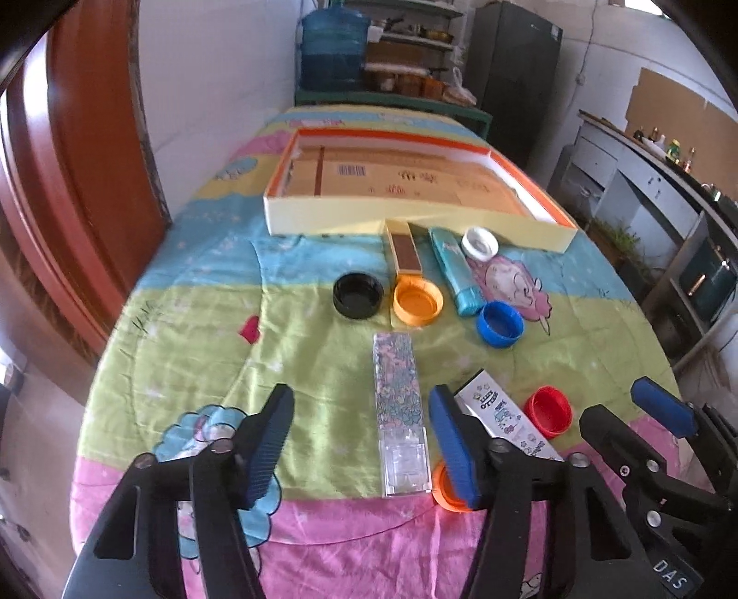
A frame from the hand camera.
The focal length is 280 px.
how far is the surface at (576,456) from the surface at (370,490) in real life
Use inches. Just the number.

3

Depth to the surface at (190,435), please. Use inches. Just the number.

4

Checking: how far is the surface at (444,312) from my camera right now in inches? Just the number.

7

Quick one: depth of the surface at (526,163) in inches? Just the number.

74

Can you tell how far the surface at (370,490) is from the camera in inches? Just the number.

4

